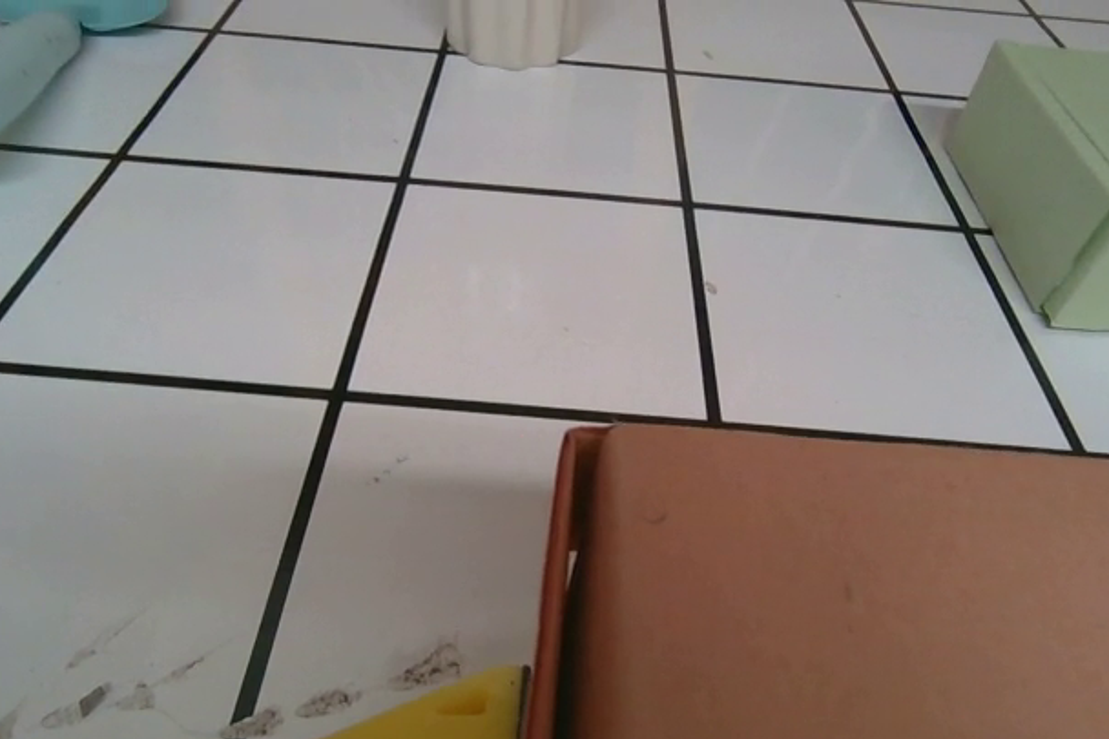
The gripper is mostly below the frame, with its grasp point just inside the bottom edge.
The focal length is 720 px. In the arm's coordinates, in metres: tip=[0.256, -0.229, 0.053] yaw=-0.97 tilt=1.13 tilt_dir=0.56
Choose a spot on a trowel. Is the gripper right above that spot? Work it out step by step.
Trowel: at (8, 64)
Going straight down, the gripper lands at: (549, 704)
Gap right in the picture ≈ -0.178 m
Gap up in the picture ≈ 0.215 m
Picture right, in the arm's axes = (cos(yaw), sin(yaw)) = (cos(-0.97), sin(-0.97)) = (0.565, -0.825)
Picture up, in the arm's axes = (-sin(yaw), cos(yaw)) = (0.825, 0.565)
Move = gap right × picture right + gap up × picture up = -0.178 × (0.565, -0.825) + 0.215 × (0.825, 0.565) = (0.077, 0.268) m
Goal = tip + move = (0.256, -0.229) + (0.077, 0.268) = (0.333, 0.039) m
Length of the move = √(0.077² + 0.268²) = 0.279 m
Lined up (within 0.02 m)? 0.279 ≥ 0.02, so no
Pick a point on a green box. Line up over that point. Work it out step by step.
Green box: at (1038, 141)
Going straight down, the gripper lands at: (549, 704)
Gap right in the picture ≈ 0.159 m
Gap up in the picture ≈ 0.186 m
Picture right, in the arm's axes = (cos(yaw), sin(yaw)) = (cos(-0.97), sin(-0.97)) = (0.565, -0.825)
Picture up, in the arm's axes = (-sin(yaw), cos(yaw)) = (0.825, 0.565)
Move = gap right × picture right + gap up × picture up = 0.159 × (0.565, -0.825) + 0.186 × (0.825, 0.565) = (0.243, -0.026) m
Goal = tip + move = (0.256, -0.229) + (0.243, -0.026) = (0.499, -0.255) m
Length of the move = √(0.243² + (-0.026)²) = 0.244 m
Already lined up (within 0.02 m)? 0.244 ≥ 0.02, so no
